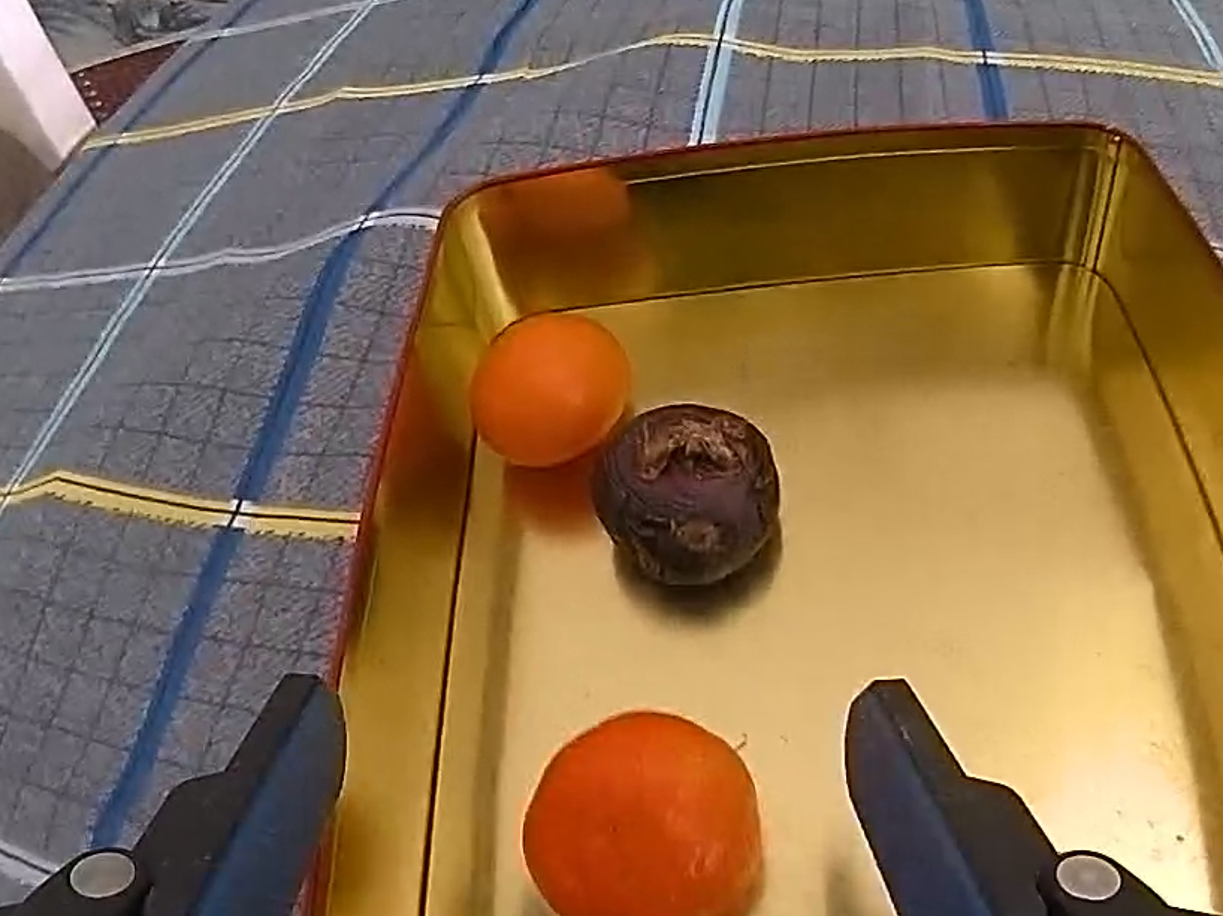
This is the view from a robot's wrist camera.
[request] Suppose you stand behind the camera facing the same way. Which shoulder, left or right, is the gold tin tray @ (1063, 498) farther from? Format: JSON
[reply] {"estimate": "left"}
[request] Tapping the gold tin tray @ (1063, 498) on its right edge sends it which way, away from the centre or toward the centre of the image? Format: JSON
[reply] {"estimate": "toward the centre"}
